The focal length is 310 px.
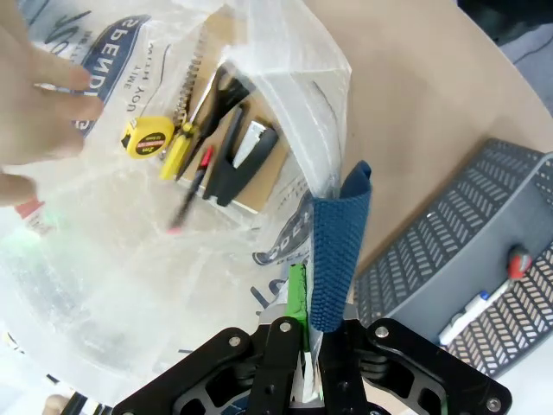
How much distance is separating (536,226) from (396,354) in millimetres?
428

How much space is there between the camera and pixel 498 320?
0.364 metres

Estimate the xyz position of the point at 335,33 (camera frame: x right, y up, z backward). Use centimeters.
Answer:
(6.5, 20.0, -30.3)

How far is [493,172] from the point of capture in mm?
269

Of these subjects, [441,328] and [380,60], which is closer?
[380,60]

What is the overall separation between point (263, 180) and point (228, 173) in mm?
41

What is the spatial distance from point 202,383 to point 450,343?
49.3 centimetres

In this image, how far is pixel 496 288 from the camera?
39.5 cm

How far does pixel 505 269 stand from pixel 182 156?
0.482 m

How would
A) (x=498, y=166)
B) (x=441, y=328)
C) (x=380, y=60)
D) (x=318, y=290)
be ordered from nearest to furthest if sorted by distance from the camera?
(x=318, y=290)
(x=498, y=166)
(x=380, y=60)
(x=441, y=328)

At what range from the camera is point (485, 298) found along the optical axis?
0.393 m

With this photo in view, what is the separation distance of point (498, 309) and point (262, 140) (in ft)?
1.388

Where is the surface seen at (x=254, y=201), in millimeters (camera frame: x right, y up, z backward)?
(-27, 14, -370)

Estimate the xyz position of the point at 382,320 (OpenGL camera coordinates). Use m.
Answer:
(0.037, -0.038, -0.102)

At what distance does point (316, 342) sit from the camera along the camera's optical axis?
0.328 feet

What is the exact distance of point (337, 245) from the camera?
0.095 metres

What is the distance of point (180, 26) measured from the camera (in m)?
0.294

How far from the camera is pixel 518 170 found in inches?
9.04

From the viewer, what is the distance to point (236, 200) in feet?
1.219

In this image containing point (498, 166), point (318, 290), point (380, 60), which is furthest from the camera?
point (380, 60)

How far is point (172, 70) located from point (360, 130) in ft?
0.740

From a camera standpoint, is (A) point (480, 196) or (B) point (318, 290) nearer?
(B) point (318, 290)

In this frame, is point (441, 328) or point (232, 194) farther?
point (441, 328)
